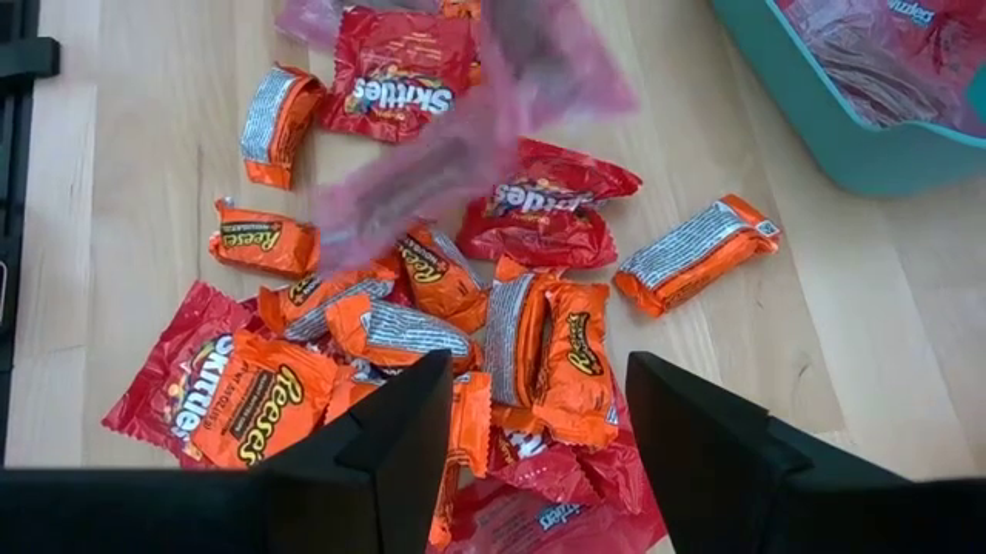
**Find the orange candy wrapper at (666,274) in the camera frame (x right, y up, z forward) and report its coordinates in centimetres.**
(7.8, 0.3, 22.6)

